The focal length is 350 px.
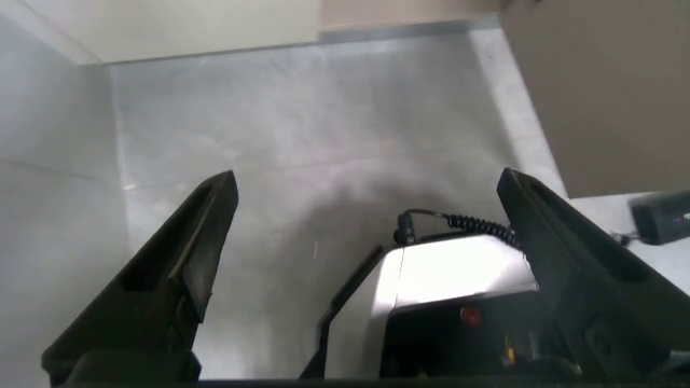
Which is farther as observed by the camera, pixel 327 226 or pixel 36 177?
pixel 327 226

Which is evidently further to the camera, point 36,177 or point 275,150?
point 275,150

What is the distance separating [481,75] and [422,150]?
0.226 meters

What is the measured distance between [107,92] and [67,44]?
171 millimetres

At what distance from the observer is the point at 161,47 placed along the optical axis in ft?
1.906

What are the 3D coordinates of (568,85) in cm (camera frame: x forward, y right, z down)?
(56.2, 36.0, -17.9)

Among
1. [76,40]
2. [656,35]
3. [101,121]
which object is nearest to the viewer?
[656,35]

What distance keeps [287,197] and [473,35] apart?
22.35 inches

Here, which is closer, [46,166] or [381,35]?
[46,166]

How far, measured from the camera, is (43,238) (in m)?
0.506

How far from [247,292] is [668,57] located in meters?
0.765

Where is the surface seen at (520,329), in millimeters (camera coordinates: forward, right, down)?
(535, 268, 202)

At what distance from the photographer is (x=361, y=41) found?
766 mm

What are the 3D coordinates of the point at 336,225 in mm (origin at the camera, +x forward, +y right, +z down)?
(760, -16, 61)

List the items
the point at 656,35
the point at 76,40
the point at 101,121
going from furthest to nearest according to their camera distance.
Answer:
the point at 101,121 → the point at 76,40 → the point at 656,35

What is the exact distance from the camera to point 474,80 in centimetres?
80.3

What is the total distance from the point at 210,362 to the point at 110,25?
62.7 centimetres

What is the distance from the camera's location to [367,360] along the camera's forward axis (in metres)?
0.505

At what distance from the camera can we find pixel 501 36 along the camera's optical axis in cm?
82.4

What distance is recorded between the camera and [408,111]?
2.567ft

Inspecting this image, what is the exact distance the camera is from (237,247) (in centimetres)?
73.6

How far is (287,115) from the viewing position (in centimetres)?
75.7

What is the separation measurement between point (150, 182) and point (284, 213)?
0.278 meters
